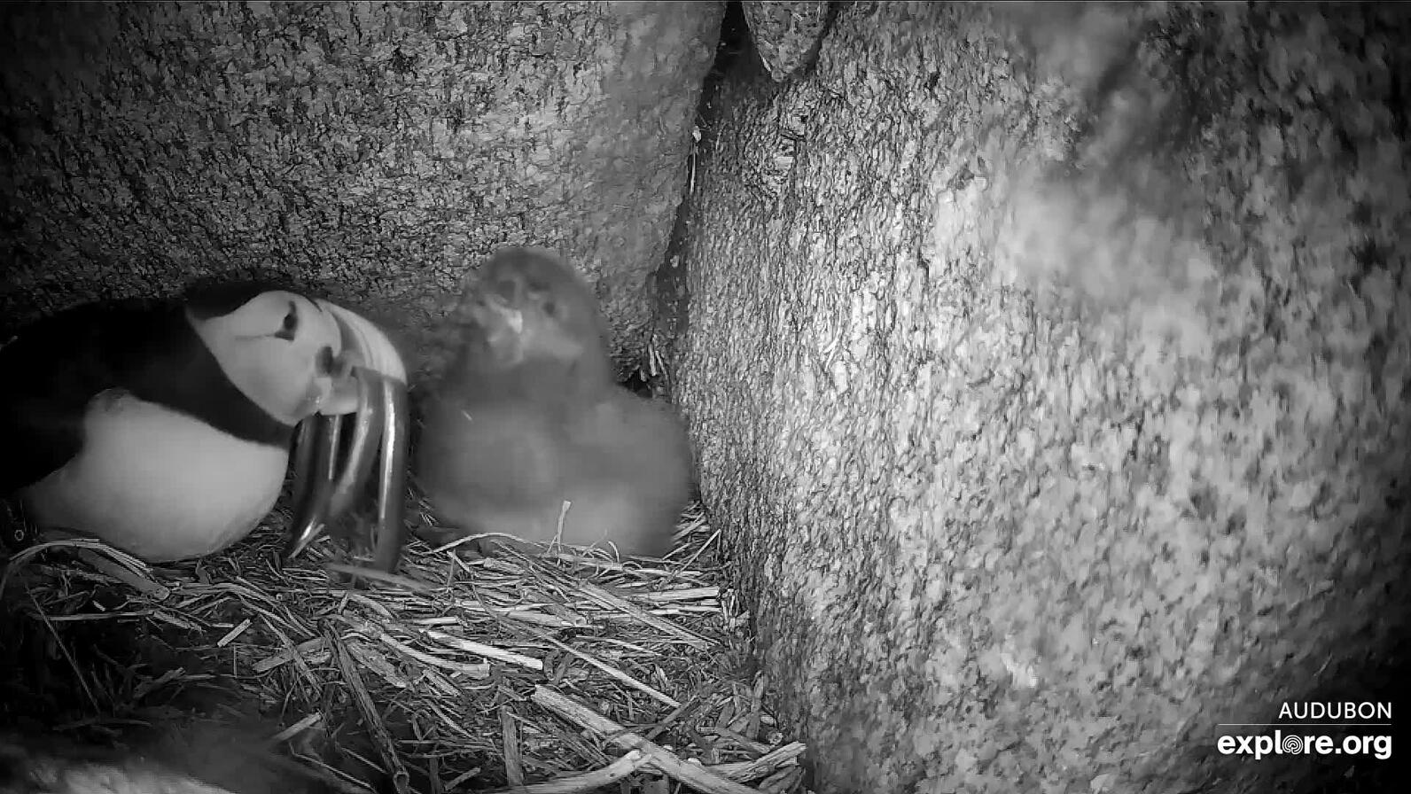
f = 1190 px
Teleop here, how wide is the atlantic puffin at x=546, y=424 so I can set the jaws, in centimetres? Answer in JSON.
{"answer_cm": 10.6}

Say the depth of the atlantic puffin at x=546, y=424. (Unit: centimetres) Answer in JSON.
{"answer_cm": 49.6}

